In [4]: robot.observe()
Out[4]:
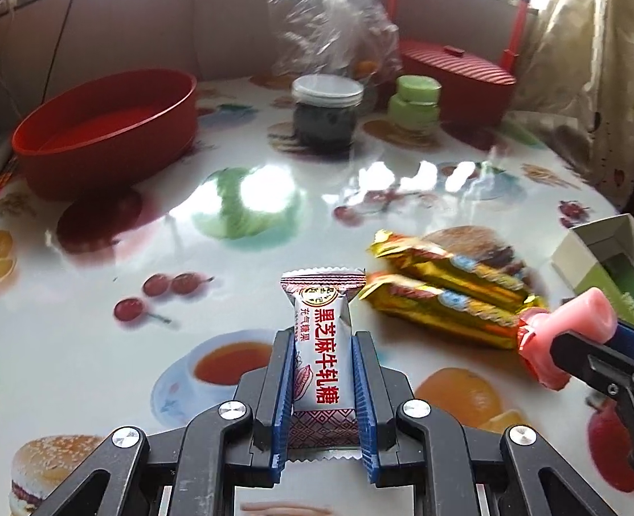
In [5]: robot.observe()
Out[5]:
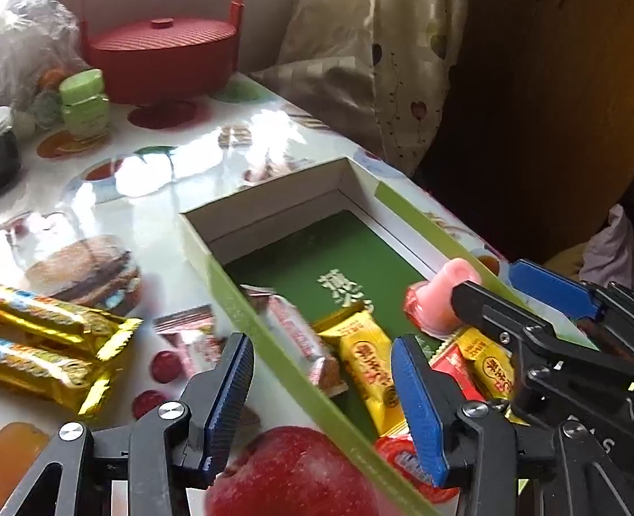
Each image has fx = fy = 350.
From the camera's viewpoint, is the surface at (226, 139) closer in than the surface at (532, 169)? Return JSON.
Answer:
{"estimate": true}
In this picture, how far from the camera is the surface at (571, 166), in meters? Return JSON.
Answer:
{"estimate_m": 0.707}
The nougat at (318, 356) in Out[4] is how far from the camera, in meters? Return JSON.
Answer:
{"estimate_m": 0.111}
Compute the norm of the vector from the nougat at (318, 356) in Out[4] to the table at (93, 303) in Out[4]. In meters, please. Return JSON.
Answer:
{"estimate_m": 0.172}
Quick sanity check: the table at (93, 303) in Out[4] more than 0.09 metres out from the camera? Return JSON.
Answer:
{"estimate": true}
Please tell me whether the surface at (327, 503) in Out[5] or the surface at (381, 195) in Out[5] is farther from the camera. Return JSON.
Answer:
{"estimate": "surface at (381, 195) in Out[5]"}
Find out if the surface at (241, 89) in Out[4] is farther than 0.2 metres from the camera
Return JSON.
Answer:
{"estimate": true}
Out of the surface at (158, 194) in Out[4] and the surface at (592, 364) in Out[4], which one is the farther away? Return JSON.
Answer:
{"estimate": "surface at (158, 194) in Out[4]"}
